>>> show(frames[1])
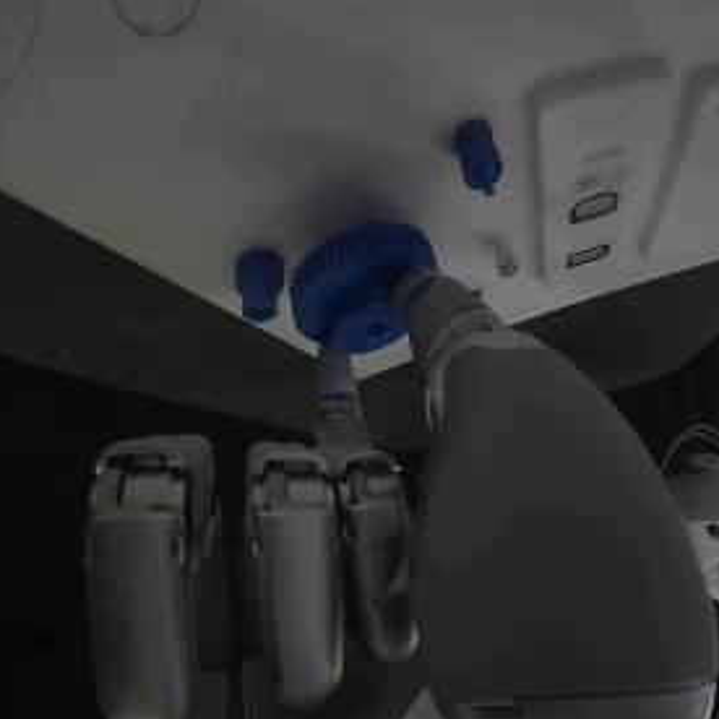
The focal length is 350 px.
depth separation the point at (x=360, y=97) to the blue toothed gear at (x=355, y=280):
4.4 cm
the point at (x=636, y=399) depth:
106.6 cm
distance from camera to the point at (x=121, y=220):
11.9 cm
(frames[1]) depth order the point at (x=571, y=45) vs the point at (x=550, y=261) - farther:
The point at (x=550, y=261)
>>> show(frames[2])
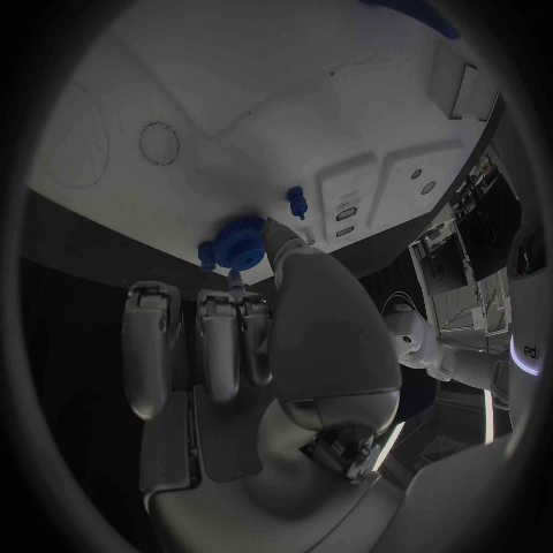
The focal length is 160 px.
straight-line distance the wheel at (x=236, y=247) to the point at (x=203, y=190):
5.3 cm
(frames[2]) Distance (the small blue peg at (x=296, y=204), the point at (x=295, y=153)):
3.3 cm
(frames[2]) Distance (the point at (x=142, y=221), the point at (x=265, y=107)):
11.5 cm
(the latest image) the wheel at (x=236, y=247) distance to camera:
13.9 cm
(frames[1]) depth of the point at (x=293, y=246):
15.2 cm
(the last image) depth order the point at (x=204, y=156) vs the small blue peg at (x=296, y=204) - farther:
The small blue peg at (x=296, y=204)
